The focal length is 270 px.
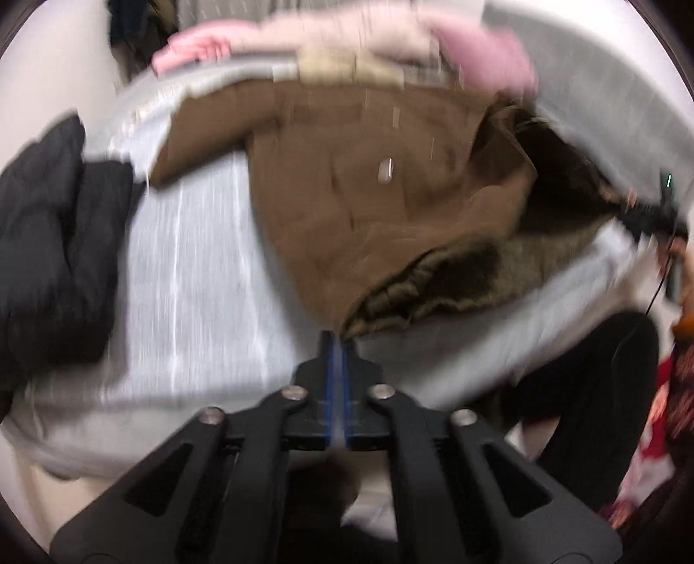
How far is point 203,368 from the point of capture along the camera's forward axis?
0.17 metres

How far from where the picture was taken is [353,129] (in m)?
0.31

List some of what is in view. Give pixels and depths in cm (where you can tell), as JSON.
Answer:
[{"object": "black garment", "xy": [52, 243]}, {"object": "brown fur-trimmed coat", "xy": [347, 191], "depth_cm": 24.6}, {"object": "grey bed", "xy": [195, 260], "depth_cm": 22.2}]

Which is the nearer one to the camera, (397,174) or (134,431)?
(134,431)

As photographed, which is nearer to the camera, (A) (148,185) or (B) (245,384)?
(B) (245,384)

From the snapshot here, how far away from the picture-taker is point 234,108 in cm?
30.5

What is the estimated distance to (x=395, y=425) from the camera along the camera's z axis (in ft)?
0.22

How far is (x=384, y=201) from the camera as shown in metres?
0.25

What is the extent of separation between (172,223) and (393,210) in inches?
9.02

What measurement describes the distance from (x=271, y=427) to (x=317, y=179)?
0.764 feet

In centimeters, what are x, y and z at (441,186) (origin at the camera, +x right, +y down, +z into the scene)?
(11.0, -9.9, 25.9)

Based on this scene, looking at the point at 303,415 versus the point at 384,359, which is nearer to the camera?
the point at 303,415

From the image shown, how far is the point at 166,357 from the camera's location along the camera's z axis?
173 mm

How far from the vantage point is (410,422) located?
0.07 metres

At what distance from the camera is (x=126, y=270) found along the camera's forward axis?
0.670 ft

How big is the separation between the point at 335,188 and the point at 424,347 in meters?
0.17

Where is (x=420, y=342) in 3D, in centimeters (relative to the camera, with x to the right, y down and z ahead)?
(6.4, 5.0, 20.0)

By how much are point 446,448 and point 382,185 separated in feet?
0.80
